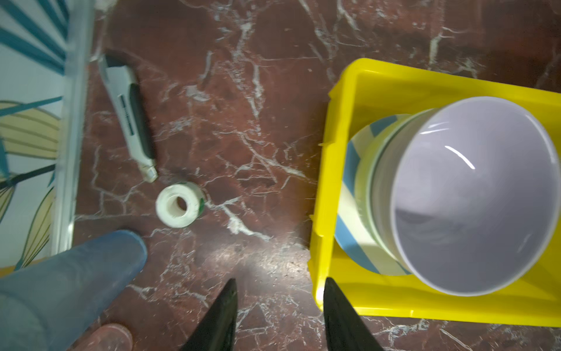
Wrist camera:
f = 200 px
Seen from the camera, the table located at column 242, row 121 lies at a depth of 0.280 m.
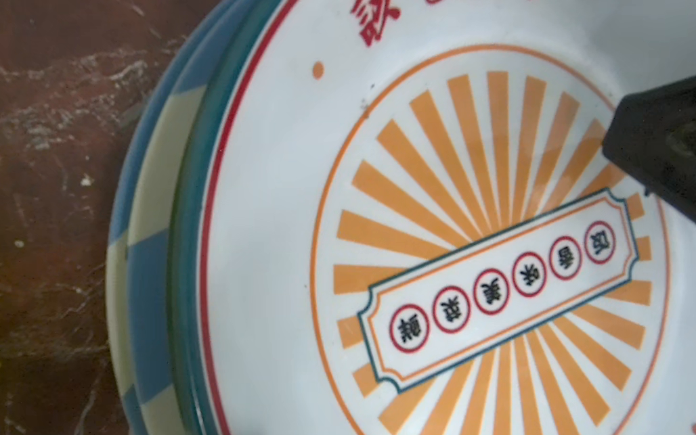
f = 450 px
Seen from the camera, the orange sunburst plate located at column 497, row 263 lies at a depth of 0.150 m.
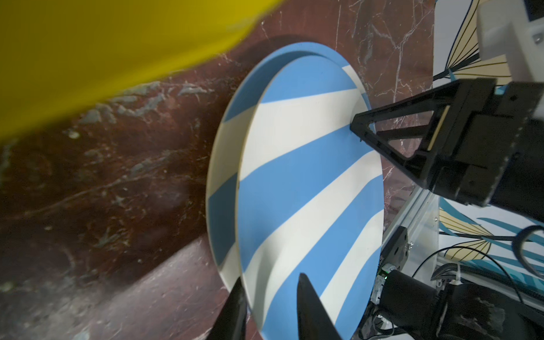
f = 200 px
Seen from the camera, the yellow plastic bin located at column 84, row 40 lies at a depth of 0.074 m.
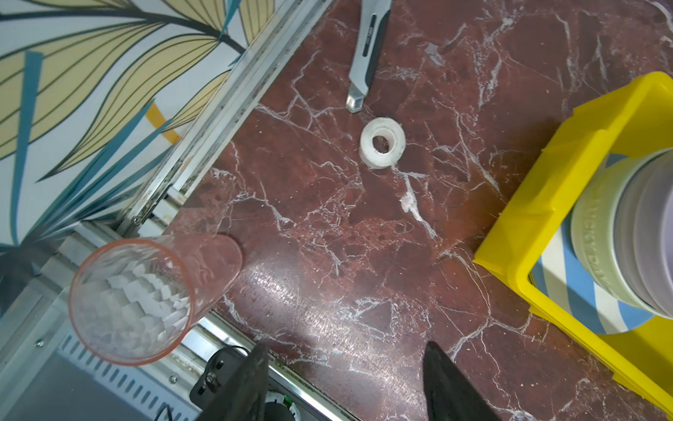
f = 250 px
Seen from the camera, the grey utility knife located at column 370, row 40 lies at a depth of 0.306 m.
